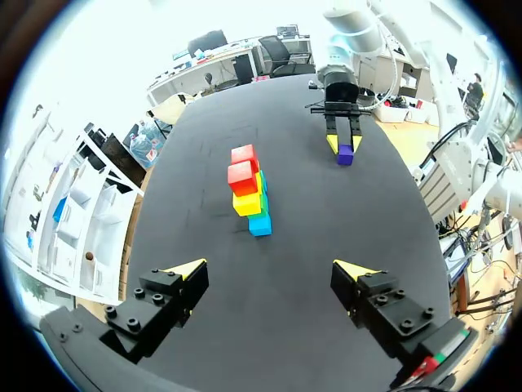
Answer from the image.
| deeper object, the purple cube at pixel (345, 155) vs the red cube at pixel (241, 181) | The purple cube |
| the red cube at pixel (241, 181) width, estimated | 32 mm |
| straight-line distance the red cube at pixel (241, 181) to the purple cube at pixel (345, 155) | 220 mm |
